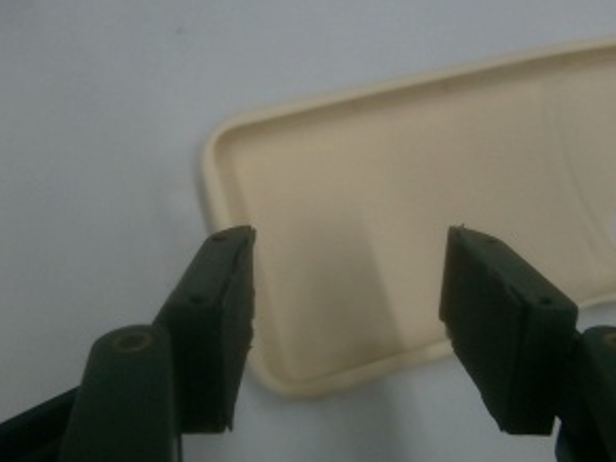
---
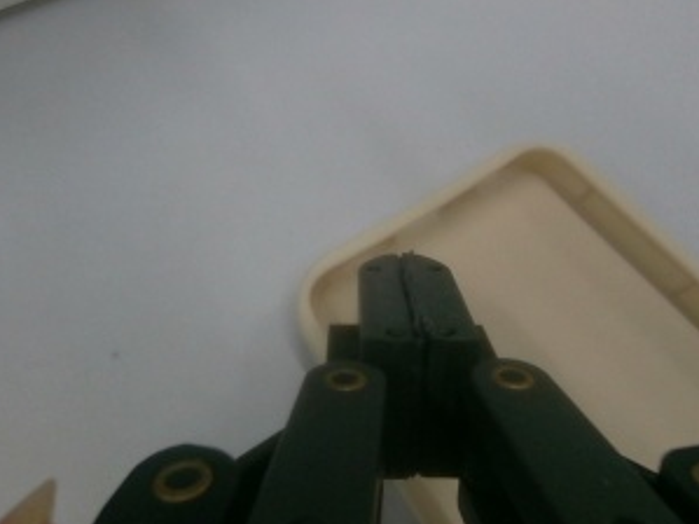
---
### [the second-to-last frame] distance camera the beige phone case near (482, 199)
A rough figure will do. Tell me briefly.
147 mm.

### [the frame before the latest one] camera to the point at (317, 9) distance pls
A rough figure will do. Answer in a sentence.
It's about 153 mm away.

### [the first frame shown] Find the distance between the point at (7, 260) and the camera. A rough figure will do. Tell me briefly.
Looks like 130 mm.

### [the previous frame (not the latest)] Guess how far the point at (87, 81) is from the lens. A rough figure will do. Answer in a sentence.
It's about 141 mm away.

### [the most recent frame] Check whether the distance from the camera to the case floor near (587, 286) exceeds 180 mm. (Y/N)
N.

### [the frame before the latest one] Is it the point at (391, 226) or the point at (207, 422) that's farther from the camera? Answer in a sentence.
The point at (391, 226) is the more distant one.

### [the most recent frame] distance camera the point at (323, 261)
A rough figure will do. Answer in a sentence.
It's about 130 mm away.

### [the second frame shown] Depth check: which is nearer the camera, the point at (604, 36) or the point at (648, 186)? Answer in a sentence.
Pretty sure it's the point at (648, 186).

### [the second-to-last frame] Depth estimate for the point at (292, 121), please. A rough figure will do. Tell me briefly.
Somewhere near 146 mm.

